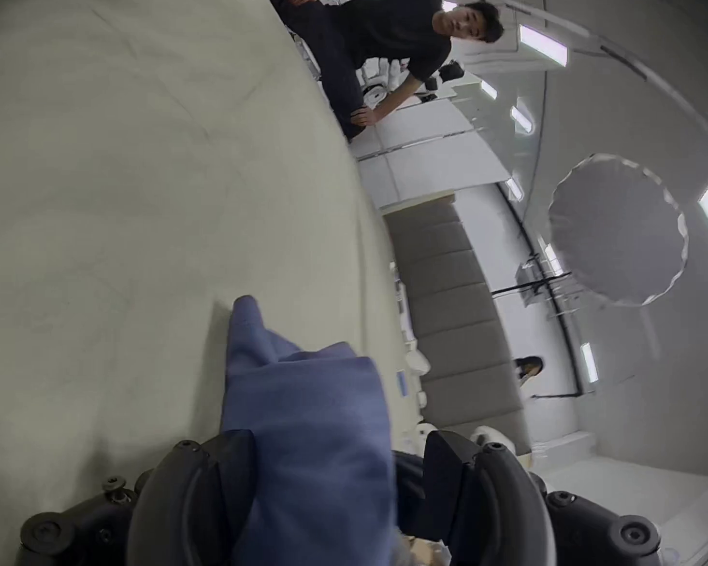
farther from lens, the point at 161,441 or the point at 335,88 - The point at 335,88
the point at 400,190 distance from lens - 291.3 cm
camera range gap the point at 491,314 over the point at 160,286 - 82.3 cm
